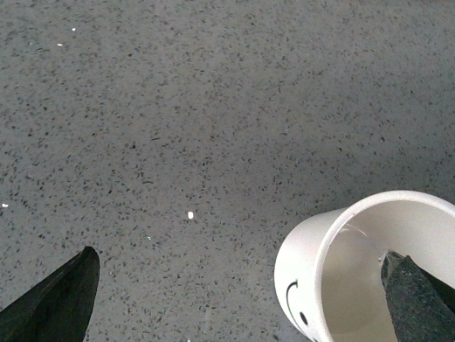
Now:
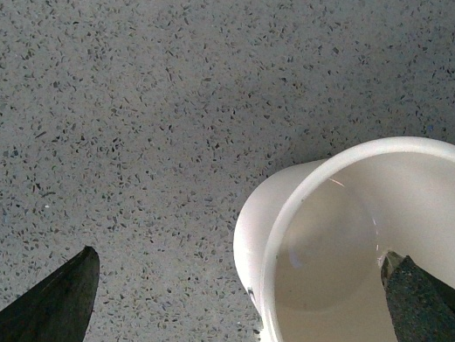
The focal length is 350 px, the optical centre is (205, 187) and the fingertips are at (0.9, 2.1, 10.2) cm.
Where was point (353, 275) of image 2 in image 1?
[365, 310]
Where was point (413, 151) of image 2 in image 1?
[423, 203]
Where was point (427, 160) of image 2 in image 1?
[431, 212]
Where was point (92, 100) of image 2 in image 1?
[198, 125]
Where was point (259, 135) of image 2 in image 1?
[313, 184]
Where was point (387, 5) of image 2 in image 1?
[427, 118]
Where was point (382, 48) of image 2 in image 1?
[418, 147]
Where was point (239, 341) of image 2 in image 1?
[260, 341]
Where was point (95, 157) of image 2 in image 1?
[189, 166]
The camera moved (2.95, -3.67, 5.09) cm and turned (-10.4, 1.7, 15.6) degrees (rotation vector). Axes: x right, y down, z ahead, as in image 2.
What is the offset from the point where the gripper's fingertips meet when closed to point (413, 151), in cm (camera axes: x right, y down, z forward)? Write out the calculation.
Match in image 1: (423, 203)
Lens distortion: small
With the camera's turn undone = (423, 203) rotated by (10.4, -1.7, -15.6) degrees = (401, 82)
Parallax in y = 82 - 151 = -69 px
Pixels from centre = 82 - 187 = -105 px
Depth = (focal length * move down - pixels from centre * move ahead) / parallax = (350 * (-3.67) - (-105) * 5.09) / (-69) = (-1284.5 - (-534.45)) / (-69) = -750.05 / (-69) = 10.9 cm
Right of the camera = (x - centre x) * depth / focal length = (413 - 205) * 10.9 / 350 = 6.5 cm
Down from the camera = (y - centre y) * depth / focal length = (151 - 187) * 10.9 / 350 = -1.1 cm
Offset = (right, down, depth) - fingertips = (6.5, -1.1, 10.9) - (0.9, 2.1, 10.2) = (5.6, -3.2, 0.7) cm
Between the fingers? no
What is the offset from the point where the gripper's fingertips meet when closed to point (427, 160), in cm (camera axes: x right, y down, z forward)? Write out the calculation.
Match in image 1: (431, 212)
Lens distortion: small
With the camera's turn undone = (431, 212) rotated by (10.4, -1.7, -15.6) degrees = (411, 89)
Parallax in y = 89 - 160 = -71 px
Pixels from centre = 89 - 187 = -98 px
Depth = (focal length * move down - pixels from centre * move ahead) / parallax = (350 * (-3.67) - (-98) * 5.09) / (-71) = (-1284.5 - (-498.82)) / (-71) = -785.68 / (-71) = 11.1 cm
Right of the camera = (x - centre x) * depth / focal length = (427 - 205) * 11.1 / 350 = 7.0 cm
Down from the camera = (y - centre y) * depth / focal length = (160 - 187) * 11.1 / 350 = -0.9 cm
Offset = (right, down, depth) - fingertips = (7.0, -0.9, 11.1) - (0.9, 2.1, 10.2) = (6.1, -3.0, 0.9) cm
Between the fingers? no
